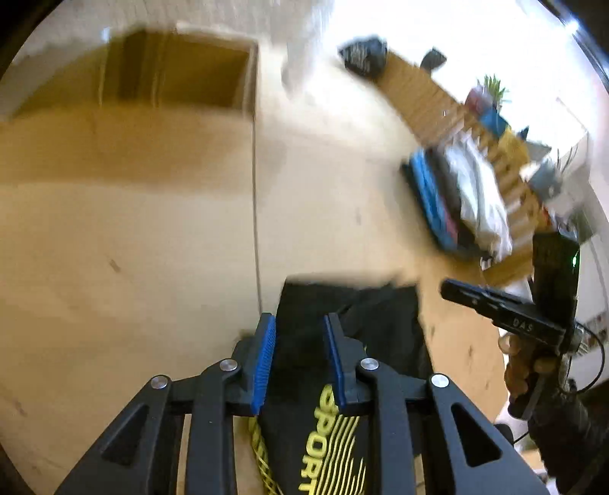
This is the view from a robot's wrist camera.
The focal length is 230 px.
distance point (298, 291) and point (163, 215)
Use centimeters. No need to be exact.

15

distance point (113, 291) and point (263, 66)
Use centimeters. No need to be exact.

58

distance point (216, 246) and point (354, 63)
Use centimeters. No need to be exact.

125

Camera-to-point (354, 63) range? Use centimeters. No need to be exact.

88

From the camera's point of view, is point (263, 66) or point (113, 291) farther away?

point (263, 66)

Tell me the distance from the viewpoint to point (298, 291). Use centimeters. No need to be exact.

22

